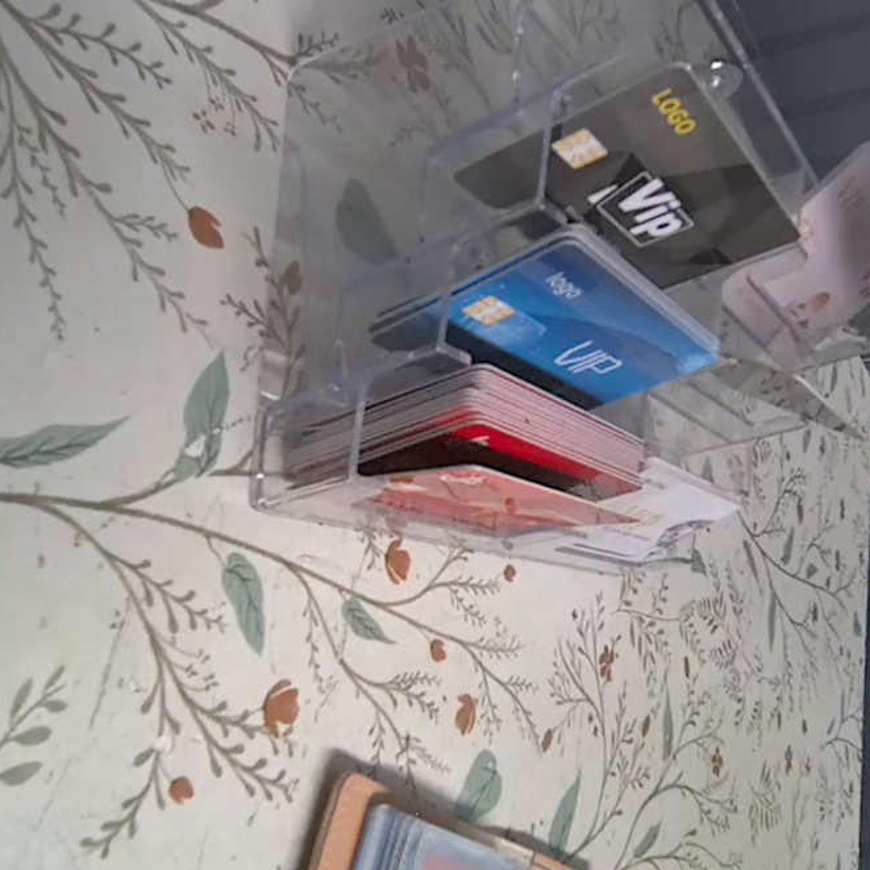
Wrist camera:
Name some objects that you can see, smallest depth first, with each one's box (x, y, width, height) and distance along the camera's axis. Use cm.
red card: [361, 420, 280, 80], 19.7 cm
black card: [457, 64, 339, 223], 19.8 cm
blue card: [376, 233, 343, 175], 20.9 cm

